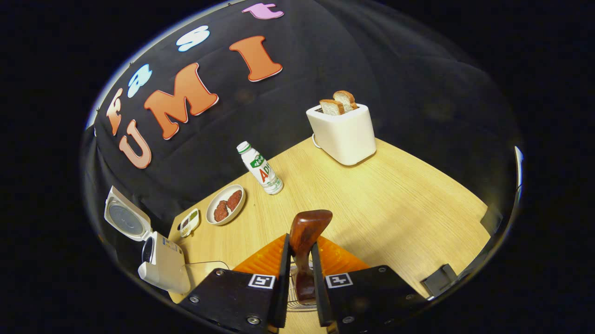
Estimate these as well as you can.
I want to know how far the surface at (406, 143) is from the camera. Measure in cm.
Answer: 63.9 centimetres
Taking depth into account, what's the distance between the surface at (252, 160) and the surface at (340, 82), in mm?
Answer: 564 millimetres
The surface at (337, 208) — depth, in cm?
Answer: 30.7 centimetres
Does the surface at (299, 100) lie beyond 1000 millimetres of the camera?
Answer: no
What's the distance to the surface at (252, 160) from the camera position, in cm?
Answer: 36.7 centimetres
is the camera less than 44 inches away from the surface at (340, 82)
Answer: yes
